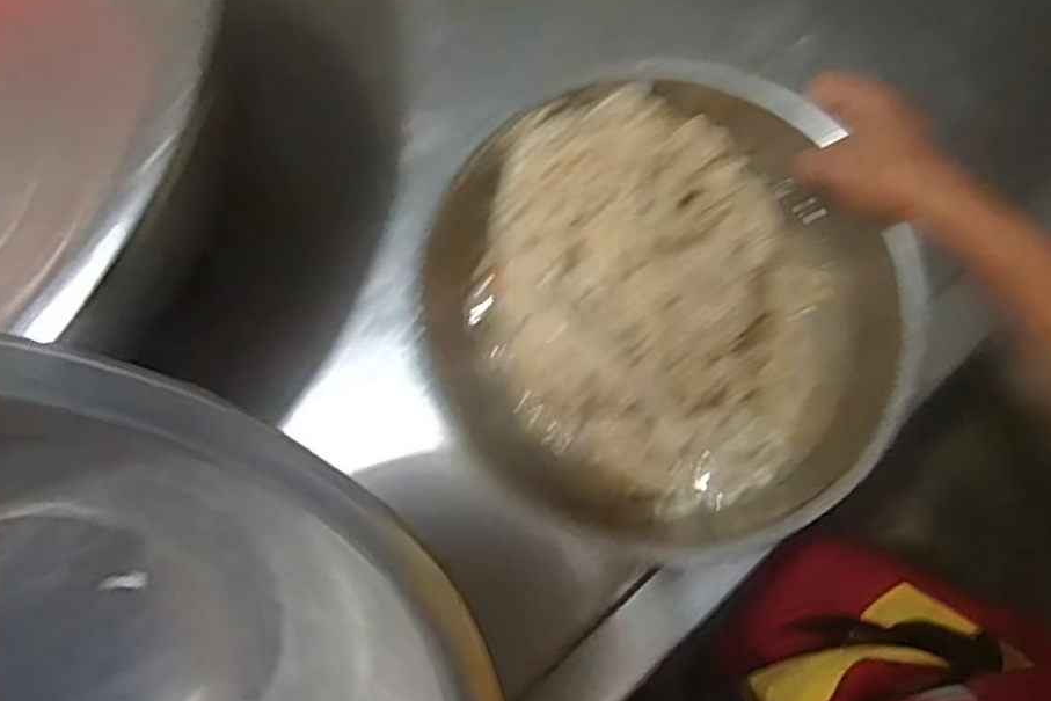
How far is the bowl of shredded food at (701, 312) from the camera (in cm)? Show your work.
Opposite edges: (421, 312), (927, 312)
Physical span: about 35.5 cm
Span in the image = 927 - 421 = 506 px
Focal length: about 770 px
Distance from the camera = focal length * physical span / span in the image = 770 * 35.5 / 506 = 54.0 cm
